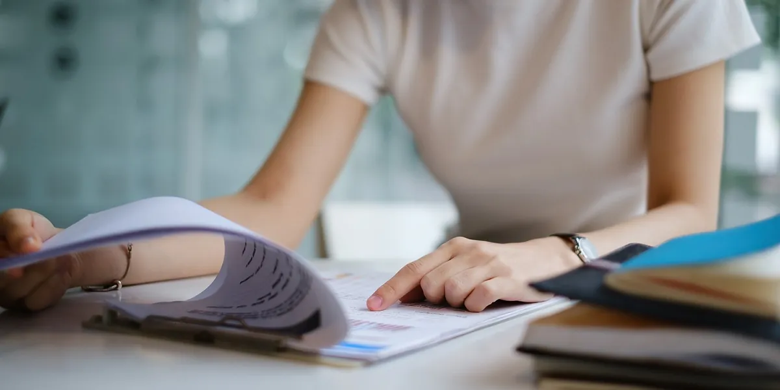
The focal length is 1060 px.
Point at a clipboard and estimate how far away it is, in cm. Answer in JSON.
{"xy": [213, 335], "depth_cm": 74.8}
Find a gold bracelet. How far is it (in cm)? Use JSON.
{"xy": [116, 281], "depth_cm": 97.7}
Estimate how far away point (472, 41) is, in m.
1.314
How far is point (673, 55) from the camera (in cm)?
114.5
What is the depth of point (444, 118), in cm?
133.8
